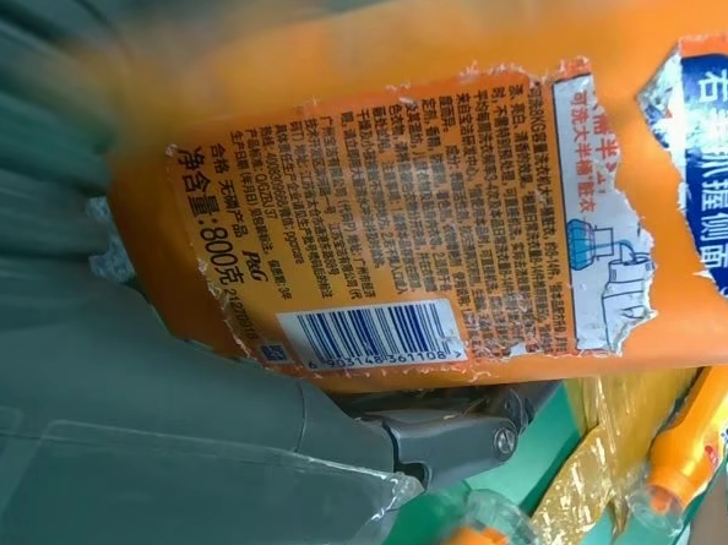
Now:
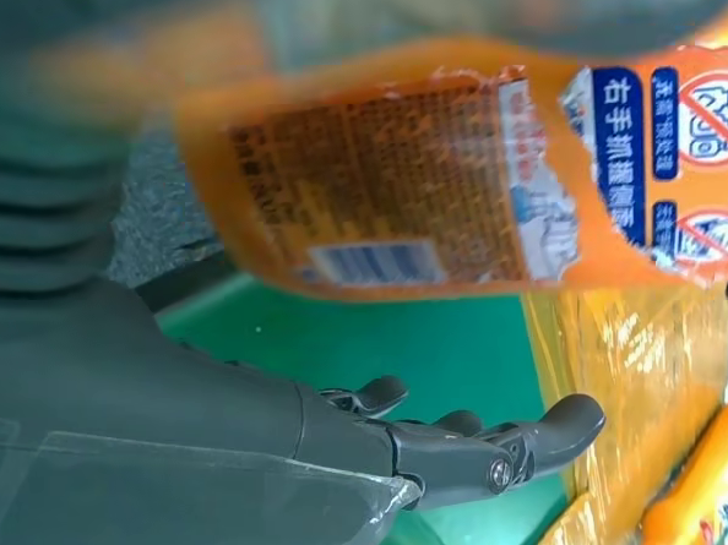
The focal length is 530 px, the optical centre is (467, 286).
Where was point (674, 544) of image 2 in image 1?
[682, 468]
